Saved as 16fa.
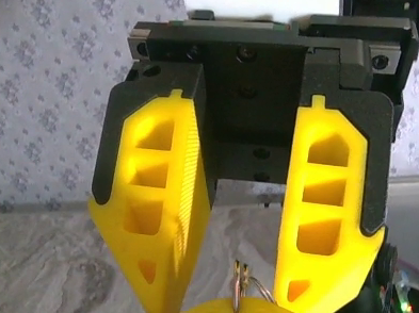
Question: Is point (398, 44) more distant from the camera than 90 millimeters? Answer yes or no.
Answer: Yes.

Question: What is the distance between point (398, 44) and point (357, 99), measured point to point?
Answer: Approximately 32 millimeters.

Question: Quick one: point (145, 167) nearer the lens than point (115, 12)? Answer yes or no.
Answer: Yes.

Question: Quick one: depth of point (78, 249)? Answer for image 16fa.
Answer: Approximately 699 millimeters.

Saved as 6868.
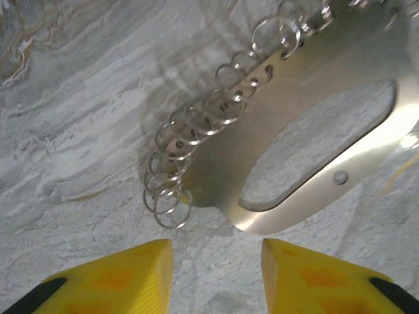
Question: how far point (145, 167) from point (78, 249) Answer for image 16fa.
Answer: Approximately 629 millimeters.

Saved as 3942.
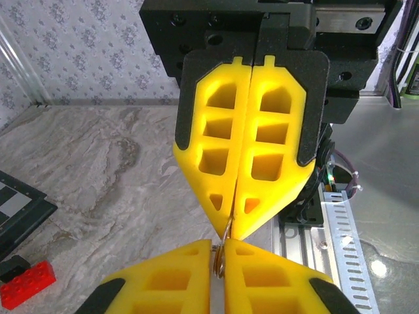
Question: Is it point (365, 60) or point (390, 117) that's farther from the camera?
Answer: Point (390, 117).

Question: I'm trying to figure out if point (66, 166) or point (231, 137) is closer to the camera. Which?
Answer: Point (231, 137).

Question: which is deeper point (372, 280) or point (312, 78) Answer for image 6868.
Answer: Point (312, 78).

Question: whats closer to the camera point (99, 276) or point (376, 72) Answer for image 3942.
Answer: Point (99, 276).

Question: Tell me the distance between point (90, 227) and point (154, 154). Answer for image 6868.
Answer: Approximately 57 millimeters.

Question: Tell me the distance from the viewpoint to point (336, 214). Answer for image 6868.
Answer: Approximately 143 millimeters.

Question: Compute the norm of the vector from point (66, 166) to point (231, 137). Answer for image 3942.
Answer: Approximately 577 millimeters.

